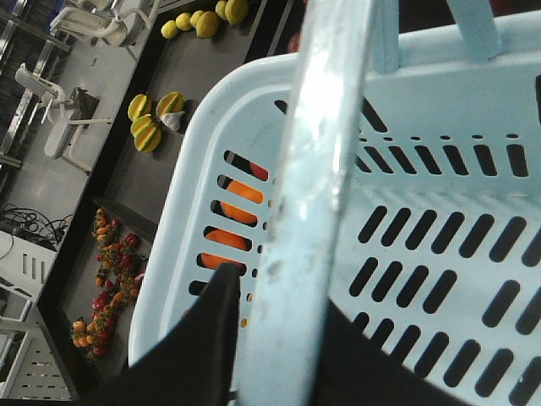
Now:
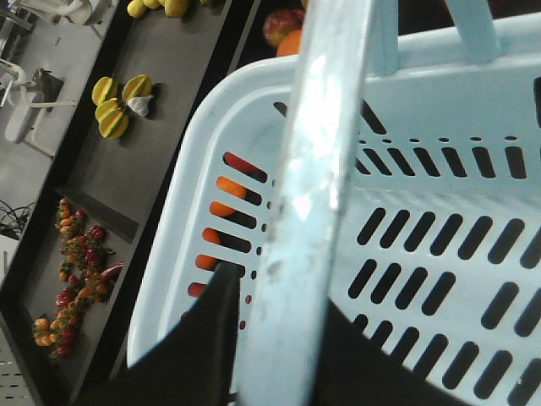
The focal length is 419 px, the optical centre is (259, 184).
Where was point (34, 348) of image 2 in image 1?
[72, 349]
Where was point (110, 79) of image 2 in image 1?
[144, 97]
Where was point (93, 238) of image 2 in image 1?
[127, 245]
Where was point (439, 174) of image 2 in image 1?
[440, 172]
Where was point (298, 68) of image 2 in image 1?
moved
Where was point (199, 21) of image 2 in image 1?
[227, 42]
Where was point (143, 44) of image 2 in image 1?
[175, 63]
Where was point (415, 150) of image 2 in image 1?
[416, 148]
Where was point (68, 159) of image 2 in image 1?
[104, 172]
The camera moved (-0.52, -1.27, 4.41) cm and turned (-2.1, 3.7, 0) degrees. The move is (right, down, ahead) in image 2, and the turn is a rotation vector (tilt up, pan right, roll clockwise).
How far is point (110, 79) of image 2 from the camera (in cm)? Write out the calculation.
Match in image 1: (144, 97)
Lens distortion: small
Corrected for the turn = (144, 97) rotated by (2.1, -3.7, 0) degrees = (113, 79)
Disparity in x = 113 - 110 = 3 px, too small to triangulate
Depth by eye: about 130.4 cm
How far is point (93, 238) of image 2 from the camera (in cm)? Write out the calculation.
Match in image 1: (127, 245)
Lens distortion: small
Corrected for the turn = (127, 245) rotated by (2.1, -3.7, 0) degrees = (97, 231)
Disparity in y = 231 - 238 = -7 px, too small to triangulate
Depth by eye: about 110.7 cm
